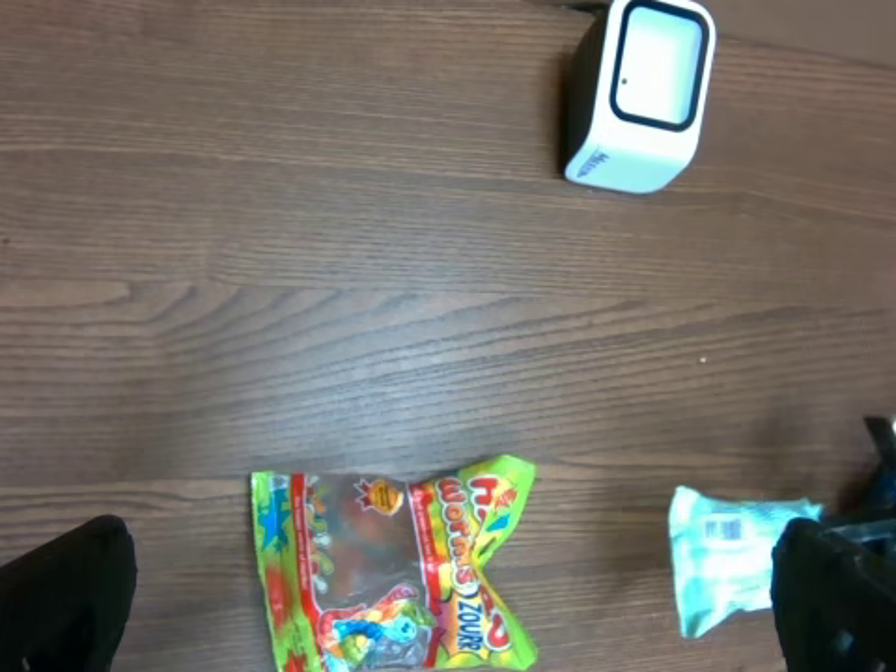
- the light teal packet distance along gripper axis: 0.177 m.
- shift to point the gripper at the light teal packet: Right: 0.160 m, down: 0.210 m.
